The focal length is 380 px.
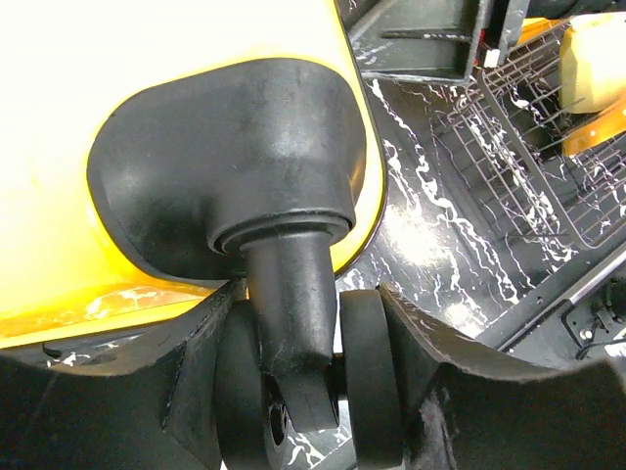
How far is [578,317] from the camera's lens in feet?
1.756

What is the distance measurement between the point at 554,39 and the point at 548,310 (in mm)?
425

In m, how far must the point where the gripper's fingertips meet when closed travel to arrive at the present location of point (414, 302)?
0.376

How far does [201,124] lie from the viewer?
0.114m

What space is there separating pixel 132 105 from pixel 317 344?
0.093m

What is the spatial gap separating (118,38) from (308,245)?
9.1cm

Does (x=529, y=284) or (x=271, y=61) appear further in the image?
(x=529, y=284)

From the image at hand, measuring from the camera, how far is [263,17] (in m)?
0.121

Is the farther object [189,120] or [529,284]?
[529,284]

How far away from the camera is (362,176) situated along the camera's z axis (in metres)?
0.144

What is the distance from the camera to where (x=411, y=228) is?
51.1 centimetres

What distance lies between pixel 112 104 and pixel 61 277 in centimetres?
6.6

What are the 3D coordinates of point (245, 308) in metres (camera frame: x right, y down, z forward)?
(-0.020, 0.020, 0.111)

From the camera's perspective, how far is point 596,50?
0.504m

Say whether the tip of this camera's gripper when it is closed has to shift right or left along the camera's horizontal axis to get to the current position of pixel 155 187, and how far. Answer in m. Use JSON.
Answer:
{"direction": "left", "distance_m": 0.048}

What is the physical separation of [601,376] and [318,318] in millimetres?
75

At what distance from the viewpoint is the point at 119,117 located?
0.395ft

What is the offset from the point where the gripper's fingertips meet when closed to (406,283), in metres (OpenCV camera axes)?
(0.122, 0.039, 0.349)

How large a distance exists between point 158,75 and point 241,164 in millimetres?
42

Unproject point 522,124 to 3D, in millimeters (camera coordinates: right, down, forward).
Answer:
(319, -174, 578)

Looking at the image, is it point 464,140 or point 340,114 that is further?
point 464,140

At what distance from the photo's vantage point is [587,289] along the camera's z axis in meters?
0.550

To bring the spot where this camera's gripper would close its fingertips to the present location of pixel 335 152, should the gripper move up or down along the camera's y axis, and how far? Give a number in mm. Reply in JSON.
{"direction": "up", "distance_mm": 46}

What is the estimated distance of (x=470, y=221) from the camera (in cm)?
53.3

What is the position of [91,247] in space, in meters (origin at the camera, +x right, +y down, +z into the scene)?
(-0.079, 0.003, 0.135)
